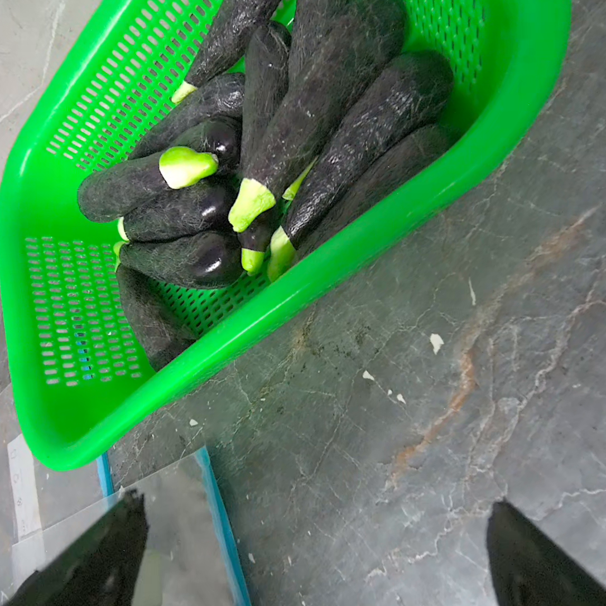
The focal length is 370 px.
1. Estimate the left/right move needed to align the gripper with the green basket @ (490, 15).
right by 6.7 cm
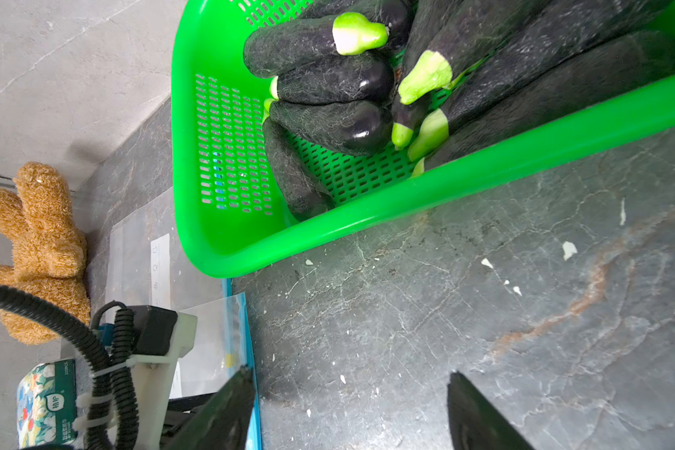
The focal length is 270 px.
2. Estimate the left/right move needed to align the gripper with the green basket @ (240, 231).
left by 10.4 cm
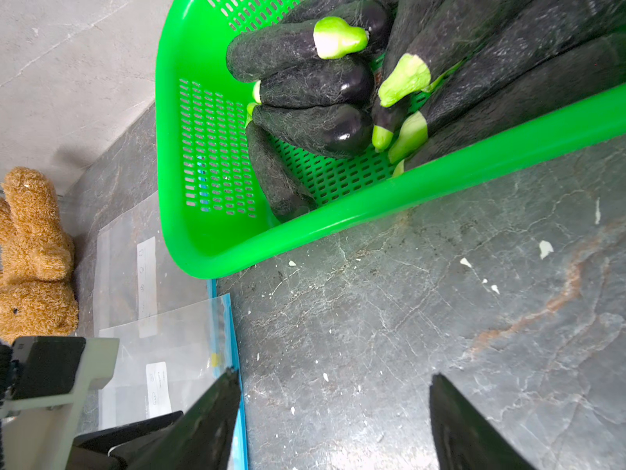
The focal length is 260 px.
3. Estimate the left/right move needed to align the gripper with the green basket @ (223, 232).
left by 10.7 cm
